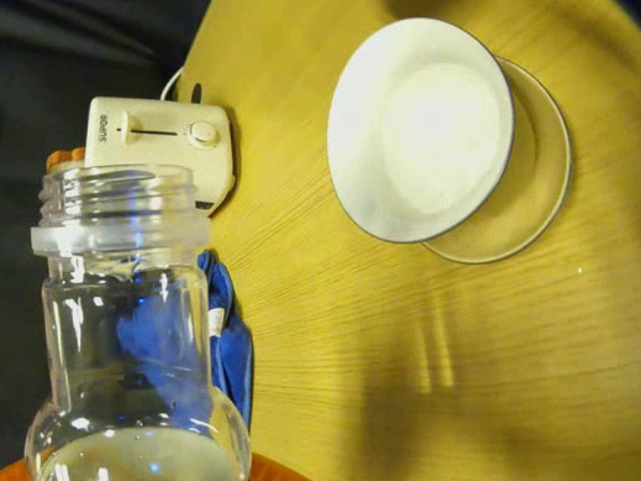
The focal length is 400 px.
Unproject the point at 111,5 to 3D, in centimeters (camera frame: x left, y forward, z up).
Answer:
(29.9, 52.6, 49.6)

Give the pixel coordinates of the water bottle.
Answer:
(136, 413)

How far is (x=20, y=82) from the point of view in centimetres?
44.0

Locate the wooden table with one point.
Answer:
(465, 391)

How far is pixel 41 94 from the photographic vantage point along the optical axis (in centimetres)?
45.5

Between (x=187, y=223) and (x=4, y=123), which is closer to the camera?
(x=187, y=223)

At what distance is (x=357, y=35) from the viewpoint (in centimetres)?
22.2

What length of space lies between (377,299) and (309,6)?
25.0 cm

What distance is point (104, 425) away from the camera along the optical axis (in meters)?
0.073

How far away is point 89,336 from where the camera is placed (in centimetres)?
7.4

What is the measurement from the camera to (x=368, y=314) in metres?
0.210

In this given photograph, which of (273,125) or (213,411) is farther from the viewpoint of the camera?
(273,125)

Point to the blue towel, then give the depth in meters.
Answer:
(227, 335), 0.328 meters

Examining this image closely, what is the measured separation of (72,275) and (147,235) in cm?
2.0

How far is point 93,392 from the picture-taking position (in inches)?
2.92

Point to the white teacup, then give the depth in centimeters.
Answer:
[420, 131], 18.1 centimeters

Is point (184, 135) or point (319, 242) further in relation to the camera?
point (184, 135)

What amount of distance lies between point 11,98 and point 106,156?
1.064 ft

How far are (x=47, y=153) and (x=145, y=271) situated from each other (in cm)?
51.7

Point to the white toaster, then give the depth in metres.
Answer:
(161,142), 0.338 metres

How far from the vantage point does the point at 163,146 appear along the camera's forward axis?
338 mm

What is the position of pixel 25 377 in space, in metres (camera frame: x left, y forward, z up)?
(0.332, 0.338, -0.184)
